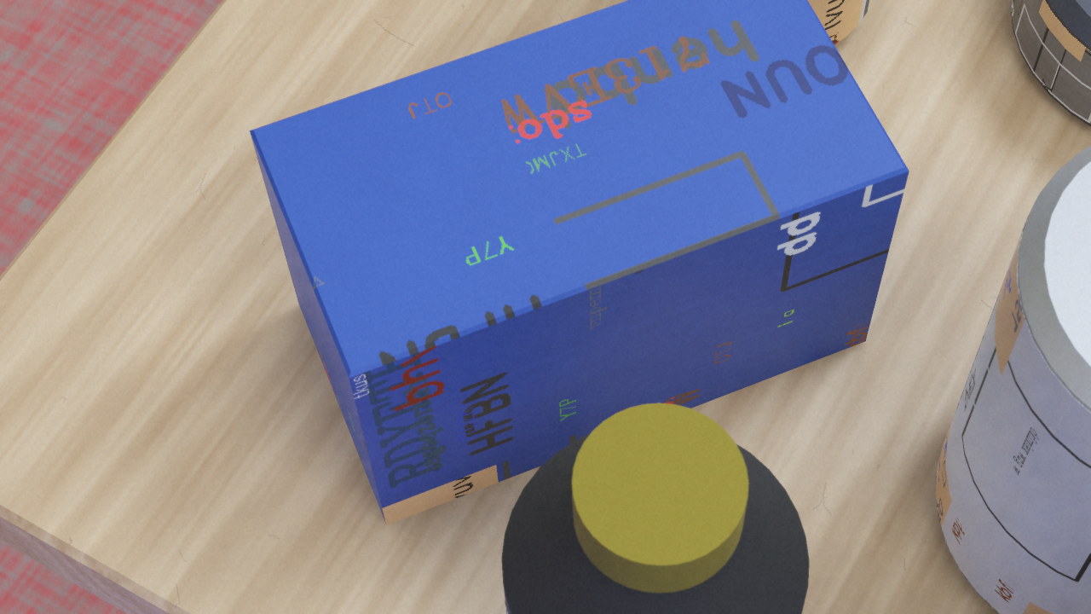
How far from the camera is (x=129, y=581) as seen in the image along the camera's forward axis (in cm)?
44.8

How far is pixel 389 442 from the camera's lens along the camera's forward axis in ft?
1.364

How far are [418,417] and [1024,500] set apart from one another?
0.413 feet

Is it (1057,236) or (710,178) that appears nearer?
(1057,236)

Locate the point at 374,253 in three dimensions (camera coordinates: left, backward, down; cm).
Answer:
(3.5, -39.7, -1.1)

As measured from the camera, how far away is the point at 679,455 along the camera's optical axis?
332 mm

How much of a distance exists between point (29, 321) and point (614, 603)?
0.675ft

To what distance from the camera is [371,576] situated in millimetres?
447

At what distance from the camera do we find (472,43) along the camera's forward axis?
20.42 inches

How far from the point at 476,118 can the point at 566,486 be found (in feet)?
0.318

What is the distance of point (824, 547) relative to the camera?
44.7 cm

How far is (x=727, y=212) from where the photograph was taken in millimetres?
400

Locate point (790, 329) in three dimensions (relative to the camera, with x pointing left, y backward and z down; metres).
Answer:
(-0.057, -0.448, 0.005)

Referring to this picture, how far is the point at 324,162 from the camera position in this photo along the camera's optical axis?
16.08 inches

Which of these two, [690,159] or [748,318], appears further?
[748,318]

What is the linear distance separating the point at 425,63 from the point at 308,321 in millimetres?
88
